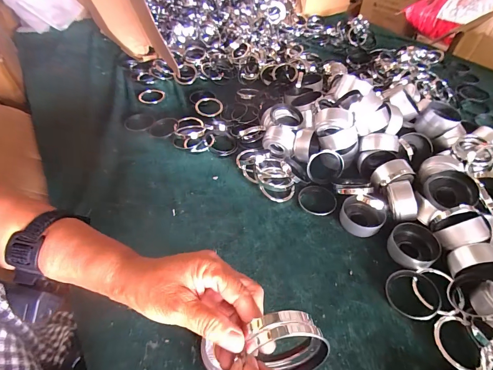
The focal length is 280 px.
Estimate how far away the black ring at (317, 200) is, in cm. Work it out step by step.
Edges: (297, 200), (336, 200)
Real span ≈ 7.1 cm
Span in the image = 336 - 297 = 39 px
Distance from the camera = focal length * real span / span in the image = 280 * 7.1 / 39 = 51.0 cm
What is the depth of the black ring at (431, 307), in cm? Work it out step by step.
Edges: (385, 295), (440, 295)
Real span ≈ 7.8 cm
Span in the image = 440 - 385 = 55 px
Distance from the camera = focal length * real span / span in the image = 280 * 7.8 / 55 = 39.7 cm
